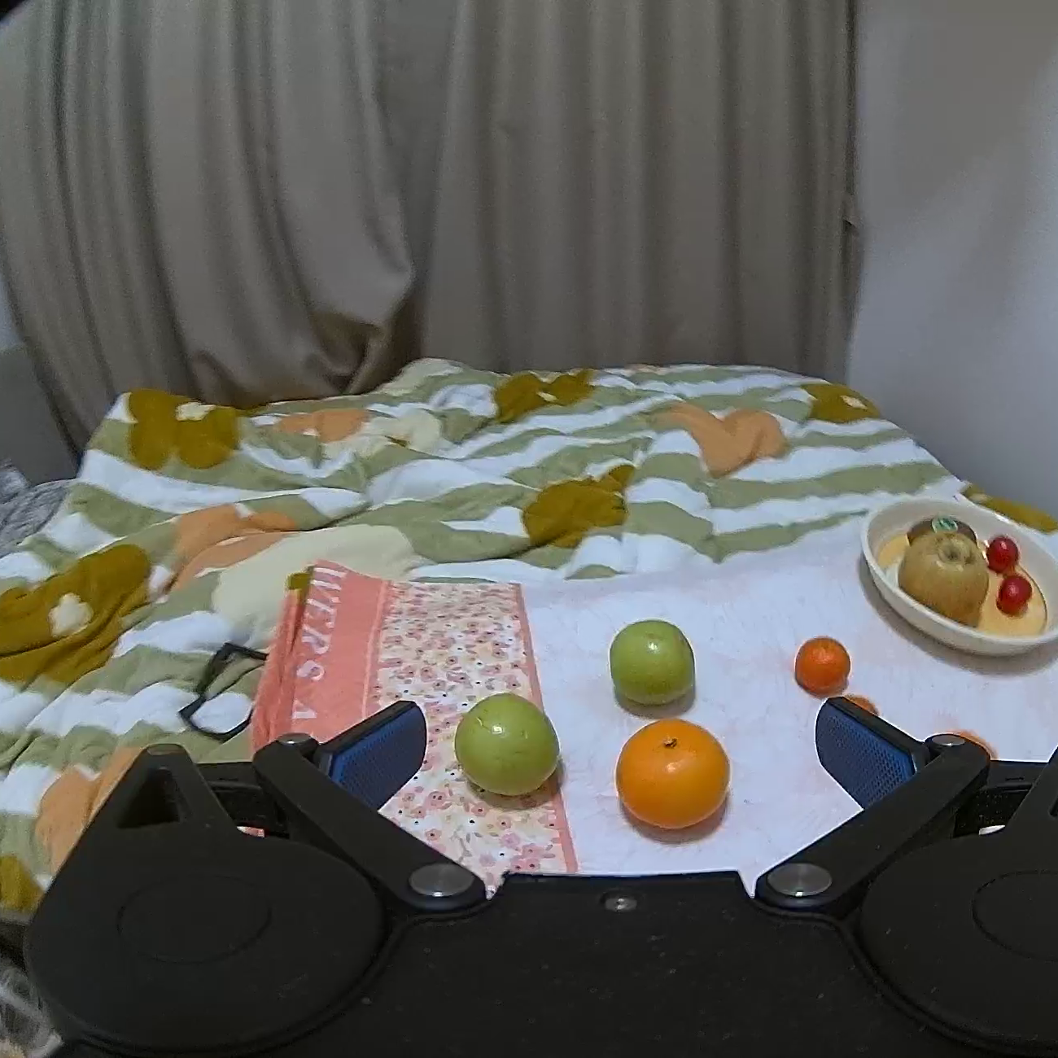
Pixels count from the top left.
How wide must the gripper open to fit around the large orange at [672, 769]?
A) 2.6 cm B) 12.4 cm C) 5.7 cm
C)
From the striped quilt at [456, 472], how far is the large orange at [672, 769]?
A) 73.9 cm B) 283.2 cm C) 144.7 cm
A)
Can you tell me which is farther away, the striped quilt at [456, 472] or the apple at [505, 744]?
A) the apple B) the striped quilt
B)
